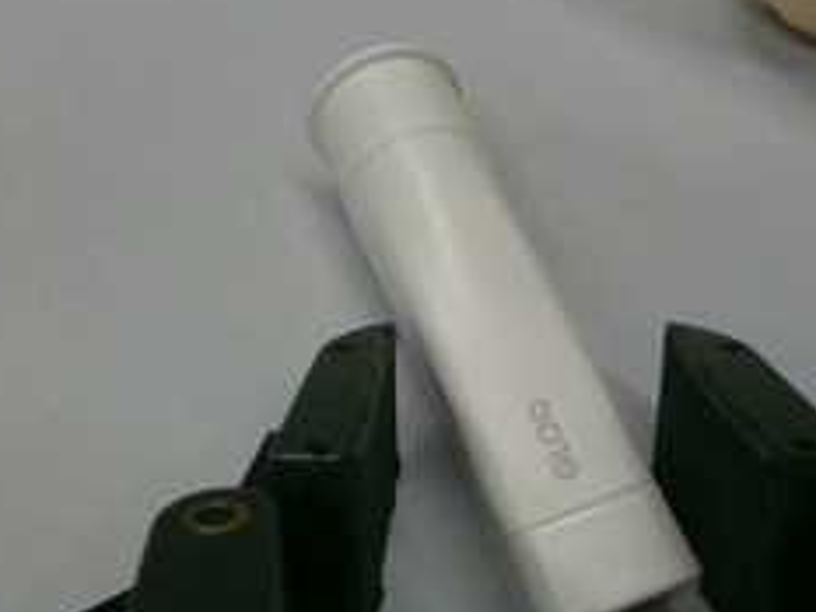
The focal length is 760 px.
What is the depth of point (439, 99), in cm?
11.5
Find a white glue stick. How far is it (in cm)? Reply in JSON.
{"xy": [593, 547], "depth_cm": 8.3}
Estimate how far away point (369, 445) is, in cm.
7.4
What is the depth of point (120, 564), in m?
0.102
